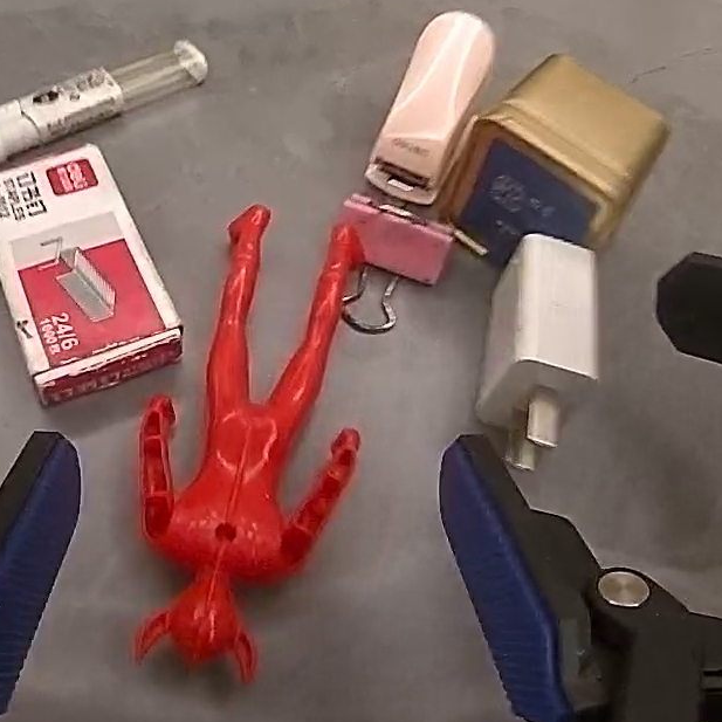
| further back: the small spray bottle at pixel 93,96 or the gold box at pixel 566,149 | small spray bottle |
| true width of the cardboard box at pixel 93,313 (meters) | 0.037 |
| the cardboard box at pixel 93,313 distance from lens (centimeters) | 16.8 |
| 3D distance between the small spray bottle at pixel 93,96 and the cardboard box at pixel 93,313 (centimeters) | 8.8 |
